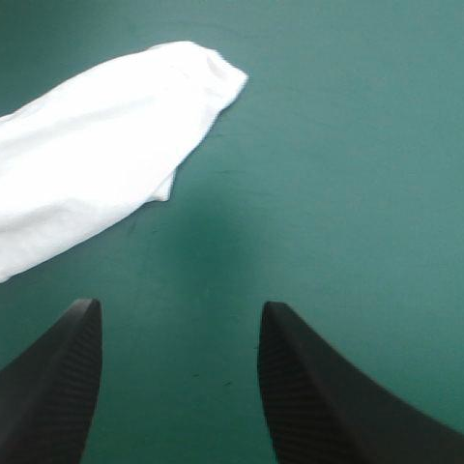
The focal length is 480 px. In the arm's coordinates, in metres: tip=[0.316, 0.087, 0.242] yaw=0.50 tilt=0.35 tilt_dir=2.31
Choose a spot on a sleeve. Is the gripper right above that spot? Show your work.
Sleeve: pixel (49, 192)
Where the gripper would land: (199, 258)
Offset right in the picture ≈ -0.088 m
Offset up in the picture ≈ 0.035 m
Picture right, in the arm's axes = (cos(yaw), sin(yaw)) = (cos(0.50), sin(0.50)) = (0.878, 0.479)
Picture up, in the arm's axes = (-sin(yaw), cos(yaw)) = (-0.479, 0.878)
Move = offset right × picture right + offset up × picture up = -0.088 × (0.878, 0.479) + 0.035 × (-0.479, 0.878) = (-0.094, -0.011) m
New position = tip + move = (0.316, 0.087) + (-0.094, -0.011) = (0.222, 0.076) m
Distance to move = √((-0.094)² + (-0.011)²) = 0.095 m
Lined up (within 0.02 m)? 0.095 ≥ 0.02, so no
